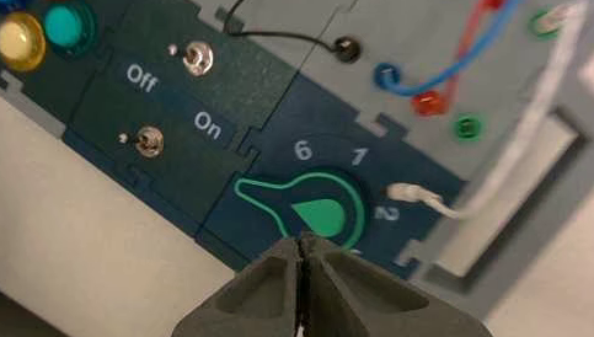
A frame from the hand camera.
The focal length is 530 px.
**Question:** distance from camera to the surface at [490, 154]?
**Answer:** Estimated at 10.0 in.

**Question:** Find the depth of the surface at [565, 321].
**Answer:** 13.2 in from the camera.

**Question:** At what distance from the camera does the surface at [381, 224] appear?
**Answer:** Depth: 10.6 in.

